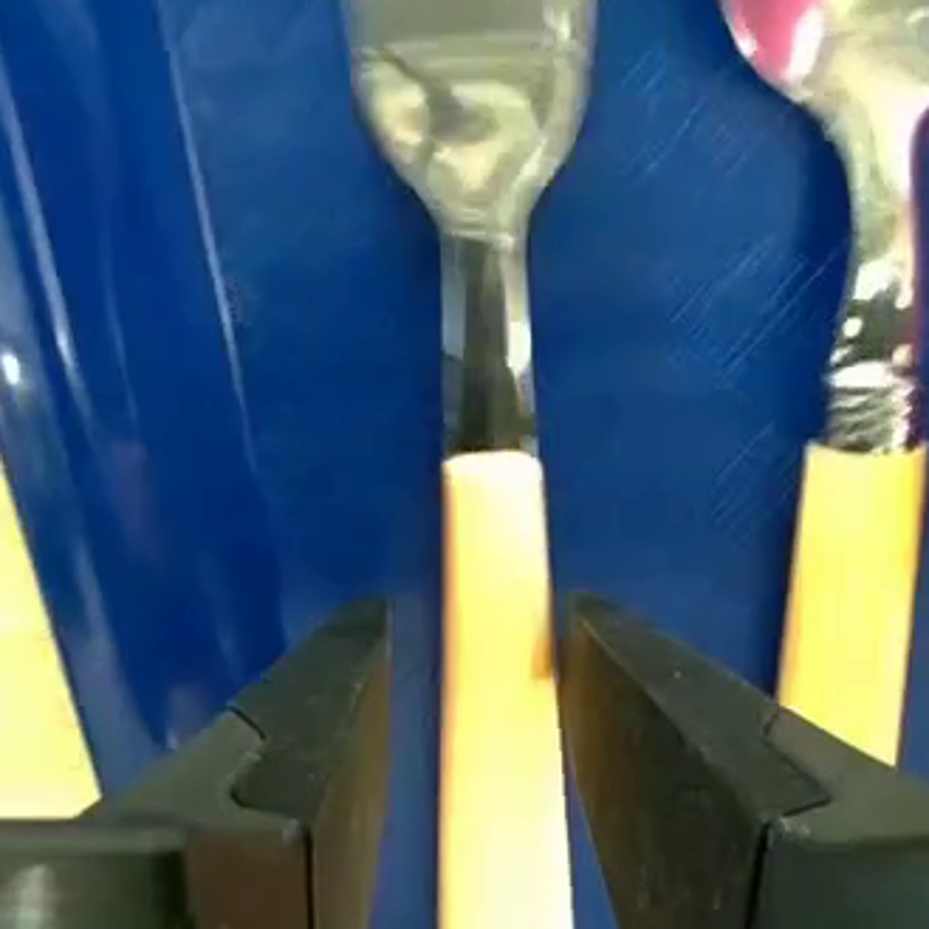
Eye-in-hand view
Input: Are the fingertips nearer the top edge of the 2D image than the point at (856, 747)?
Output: Yes.
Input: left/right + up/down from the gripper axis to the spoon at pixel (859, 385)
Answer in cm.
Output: 4.2 centimeters to the right and 3.0 centimeters up.
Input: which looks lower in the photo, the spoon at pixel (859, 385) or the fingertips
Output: The fingertips.
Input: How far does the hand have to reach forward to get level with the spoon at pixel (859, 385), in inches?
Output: 0.2 inches.
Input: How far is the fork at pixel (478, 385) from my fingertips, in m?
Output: 0.030 meters.
